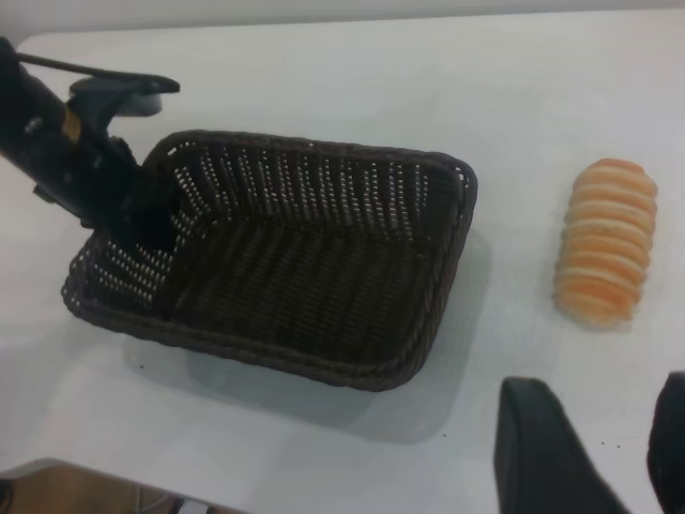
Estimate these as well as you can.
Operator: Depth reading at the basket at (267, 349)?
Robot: 440 mm.
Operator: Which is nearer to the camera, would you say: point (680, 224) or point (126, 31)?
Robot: Point (680, 224).
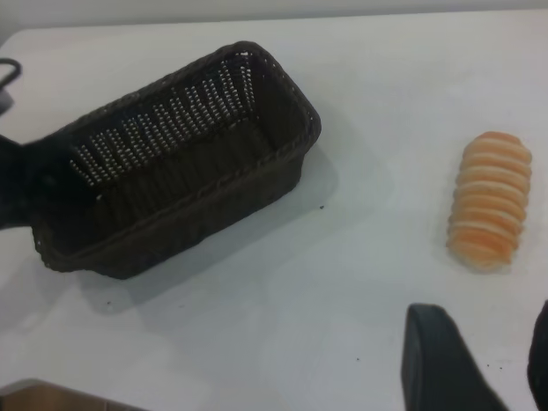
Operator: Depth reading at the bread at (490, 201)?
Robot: 478 mm.
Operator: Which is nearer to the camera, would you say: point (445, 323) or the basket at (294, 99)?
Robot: Point (445, 323).
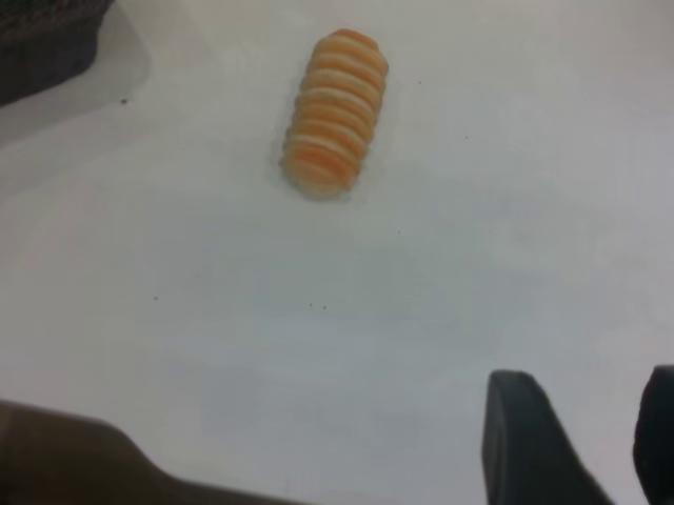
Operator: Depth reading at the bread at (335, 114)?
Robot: 466 mm.
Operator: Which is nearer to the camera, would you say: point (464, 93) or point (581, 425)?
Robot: Point (581, 425).
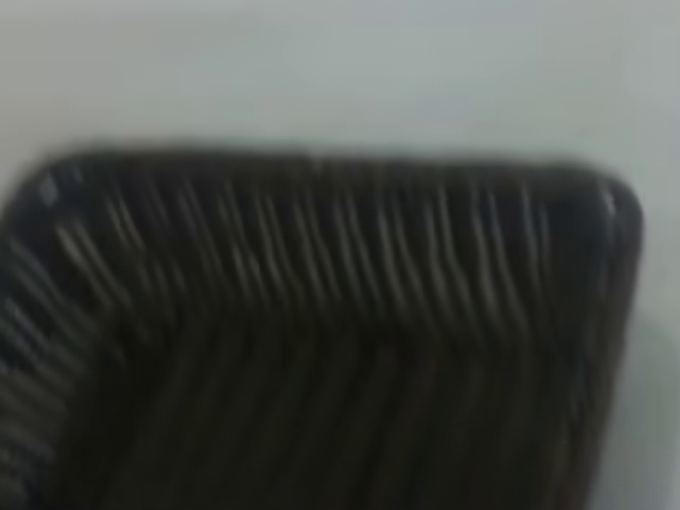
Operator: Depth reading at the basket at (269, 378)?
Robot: 613 mm.
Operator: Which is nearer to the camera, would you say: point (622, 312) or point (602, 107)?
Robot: Point (622, 312).
